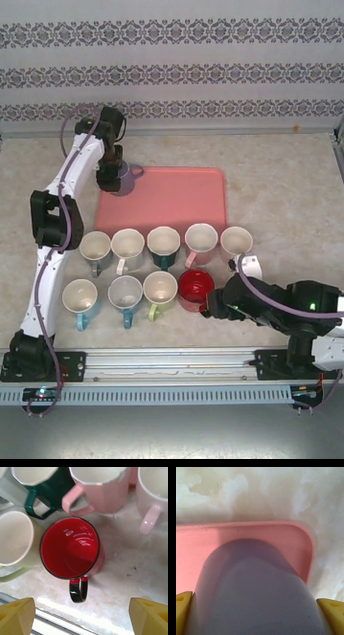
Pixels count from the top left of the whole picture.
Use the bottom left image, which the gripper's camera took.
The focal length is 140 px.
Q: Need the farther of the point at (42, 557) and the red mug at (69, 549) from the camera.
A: The red mug at (69, 549).
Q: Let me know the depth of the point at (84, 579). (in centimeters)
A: Approx. 23.0 cm.
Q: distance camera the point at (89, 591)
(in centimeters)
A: Approx. 25.3 cm.
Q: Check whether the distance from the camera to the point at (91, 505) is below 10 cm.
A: No.
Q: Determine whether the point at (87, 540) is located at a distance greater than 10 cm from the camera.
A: Yes.
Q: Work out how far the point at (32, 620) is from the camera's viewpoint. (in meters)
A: Approx. 0.090 m.
